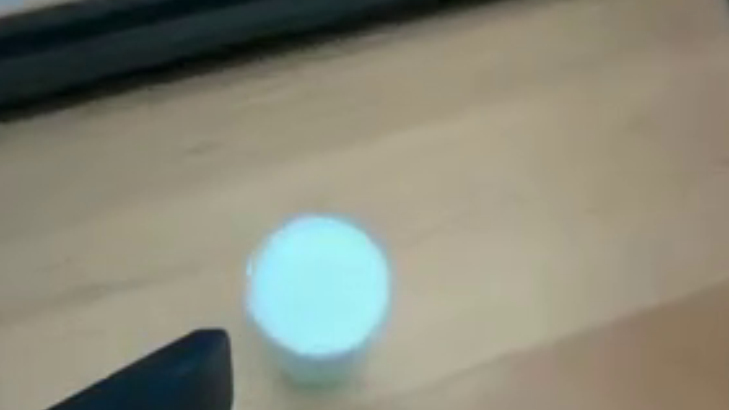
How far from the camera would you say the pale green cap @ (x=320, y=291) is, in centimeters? 15.6 centimeters
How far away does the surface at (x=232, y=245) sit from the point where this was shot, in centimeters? 22.2 centimeters
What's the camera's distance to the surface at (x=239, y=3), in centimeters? 22.7 centimeters
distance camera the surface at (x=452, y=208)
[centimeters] 23.0 centimeters
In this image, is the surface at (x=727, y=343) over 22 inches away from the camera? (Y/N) N
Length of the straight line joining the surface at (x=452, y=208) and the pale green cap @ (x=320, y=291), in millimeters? 82 millimeters
